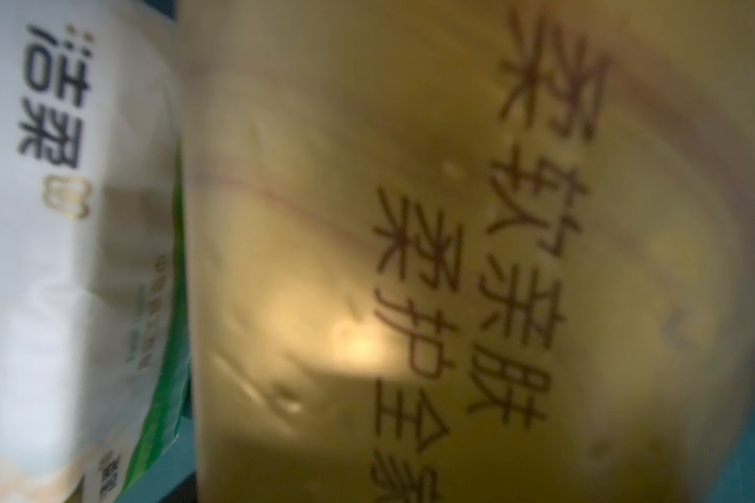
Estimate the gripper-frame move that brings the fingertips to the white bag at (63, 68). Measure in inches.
left by 2.5 in, up by 3.5 in, forward by 0.1 in
